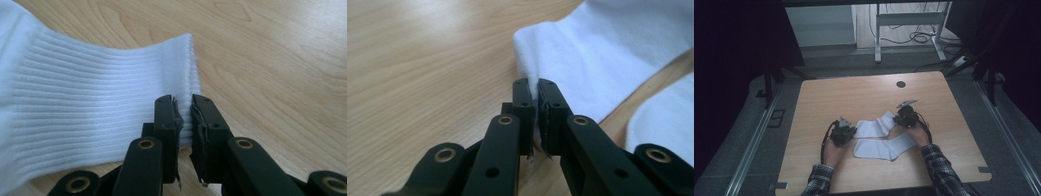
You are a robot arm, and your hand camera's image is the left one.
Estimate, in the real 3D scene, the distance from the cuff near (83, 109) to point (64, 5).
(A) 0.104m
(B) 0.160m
A

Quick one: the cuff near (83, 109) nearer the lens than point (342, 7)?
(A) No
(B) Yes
B

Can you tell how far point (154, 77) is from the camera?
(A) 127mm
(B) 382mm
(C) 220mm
A

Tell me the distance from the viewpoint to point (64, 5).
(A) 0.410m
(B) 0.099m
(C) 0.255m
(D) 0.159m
D

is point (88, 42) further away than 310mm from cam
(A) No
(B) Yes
A

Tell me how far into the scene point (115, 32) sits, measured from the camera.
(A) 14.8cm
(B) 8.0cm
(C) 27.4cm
A

